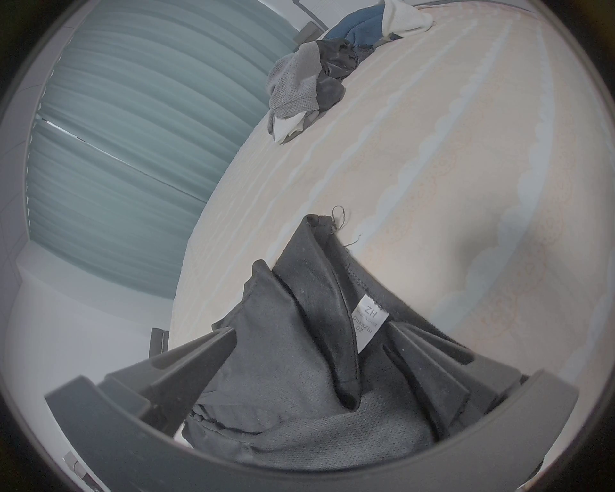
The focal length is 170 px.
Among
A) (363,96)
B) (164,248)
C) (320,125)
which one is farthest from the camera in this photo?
(164,248)

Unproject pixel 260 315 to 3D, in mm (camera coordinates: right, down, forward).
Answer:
(-43, 63, 142)

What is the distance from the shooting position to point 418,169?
0.099m

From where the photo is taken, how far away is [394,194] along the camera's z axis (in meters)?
0.108

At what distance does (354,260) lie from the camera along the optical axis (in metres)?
0.112

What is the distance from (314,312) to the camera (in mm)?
109

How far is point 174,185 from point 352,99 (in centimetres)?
161.1

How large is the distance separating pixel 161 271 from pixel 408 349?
7.844ft

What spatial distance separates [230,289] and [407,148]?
0.284m

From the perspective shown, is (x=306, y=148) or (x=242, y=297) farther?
(x=306, y=148)

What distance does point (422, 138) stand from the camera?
102 millimetres

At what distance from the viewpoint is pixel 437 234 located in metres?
0.080

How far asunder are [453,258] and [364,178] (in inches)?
3.74

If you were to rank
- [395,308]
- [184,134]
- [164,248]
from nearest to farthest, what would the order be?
[395,308] < [184,134] < [164,248]

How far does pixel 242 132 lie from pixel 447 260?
5.117 ft

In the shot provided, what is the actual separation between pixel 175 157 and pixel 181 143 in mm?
124

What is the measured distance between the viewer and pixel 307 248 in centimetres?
12.2

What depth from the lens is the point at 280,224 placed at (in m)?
0.200

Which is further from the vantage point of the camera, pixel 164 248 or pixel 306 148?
pixel 164 248

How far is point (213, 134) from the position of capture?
1.071 meters

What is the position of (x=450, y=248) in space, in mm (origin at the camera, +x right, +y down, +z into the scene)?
(77, 1, 73)

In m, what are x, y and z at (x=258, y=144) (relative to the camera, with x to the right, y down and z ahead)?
(-0.183, -0.380, 0.543)

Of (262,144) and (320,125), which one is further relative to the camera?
(262,144)
